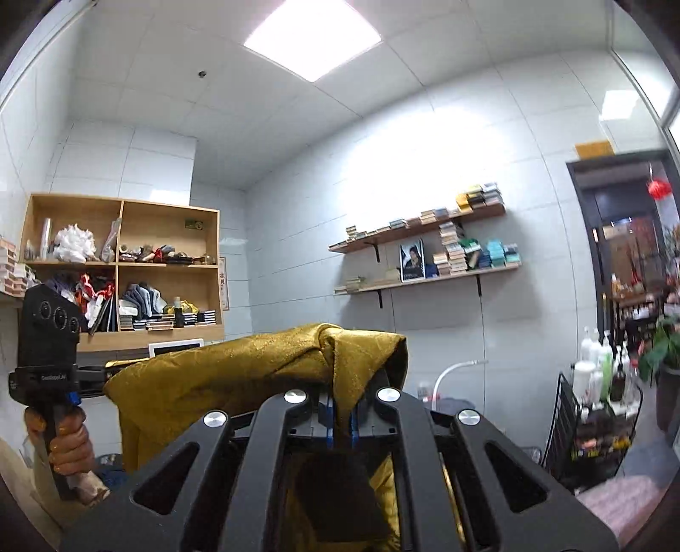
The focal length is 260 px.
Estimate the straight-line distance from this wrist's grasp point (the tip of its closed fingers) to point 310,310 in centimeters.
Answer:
230.5

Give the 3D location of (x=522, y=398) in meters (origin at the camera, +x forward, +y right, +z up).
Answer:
(1.184, 1.113, -0.709)

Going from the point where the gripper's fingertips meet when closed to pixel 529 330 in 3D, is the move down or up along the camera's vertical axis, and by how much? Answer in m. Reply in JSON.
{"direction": "down", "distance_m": 0.249}

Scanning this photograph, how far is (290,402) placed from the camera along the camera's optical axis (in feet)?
0.23

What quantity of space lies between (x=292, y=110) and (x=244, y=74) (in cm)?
58.6

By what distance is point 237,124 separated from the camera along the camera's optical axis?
198.1 cm

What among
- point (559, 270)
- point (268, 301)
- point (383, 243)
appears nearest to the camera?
point (559, 270)

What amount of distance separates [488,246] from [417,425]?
4.619 feet

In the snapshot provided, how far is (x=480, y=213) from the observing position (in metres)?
1.28

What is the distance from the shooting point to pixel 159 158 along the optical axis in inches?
66.97

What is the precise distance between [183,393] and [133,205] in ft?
6.08

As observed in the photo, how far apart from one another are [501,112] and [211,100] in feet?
7.12

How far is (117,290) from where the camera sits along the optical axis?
1197 mm

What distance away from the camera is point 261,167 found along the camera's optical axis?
277.6cm

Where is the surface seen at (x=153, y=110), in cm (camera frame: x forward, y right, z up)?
(145.7, -154.4, 142.3)

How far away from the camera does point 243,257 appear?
10.427 ft

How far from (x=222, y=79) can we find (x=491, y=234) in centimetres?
215.8

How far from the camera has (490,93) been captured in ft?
4.17

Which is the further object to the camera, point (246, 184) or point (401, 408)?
point (246, 184)

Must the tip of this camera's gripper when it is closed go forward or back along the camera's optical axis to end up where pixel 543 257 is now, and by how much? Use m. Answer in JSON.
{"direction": "forward", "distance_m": 1.014}

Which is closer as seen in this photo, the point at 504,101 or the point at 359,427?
the point at 359,427

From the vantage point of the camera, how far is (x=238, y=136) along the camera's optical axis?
2158mm

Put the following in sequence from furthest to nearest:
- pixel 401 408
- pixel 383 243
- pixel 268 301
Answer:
1. pixel 268 301
2. pixel 383 243
3. pixel 401 408

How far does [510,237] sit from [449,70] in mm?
1365

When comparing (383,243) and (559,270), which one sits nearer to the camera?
(559,270)

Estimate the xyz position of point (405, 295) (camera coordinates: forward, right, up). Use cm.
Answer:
(175.6, 45.7, -10.5)

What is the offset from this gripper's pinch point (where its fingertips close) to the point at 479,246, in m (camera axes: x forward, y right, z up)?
(1.109, 0.742, 0.214)
